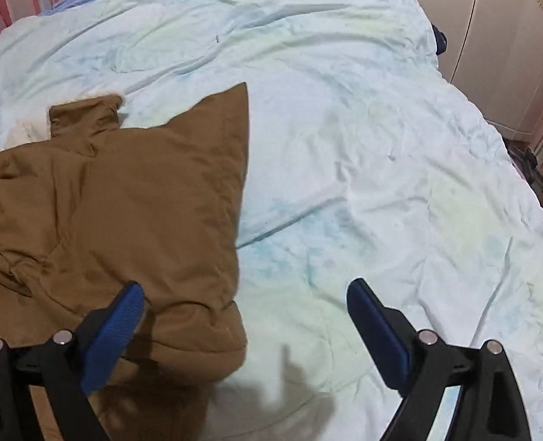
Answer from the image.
Distance between the surface at 300,150 and the surface at 457,128 please
~344 millimetres
Distance between the surface at 339,208 and the surface at 122,82 please
~521 millimetres
Distance between the surface at 120,110 and the surface at 153,65 please
~162 millimetres
Relative to the camera, is the surface at 153,65 nearer than the surface at 300,150?
no
How far away does the surface at 457,128 sit from the point where this was shot?
~425 millimetres
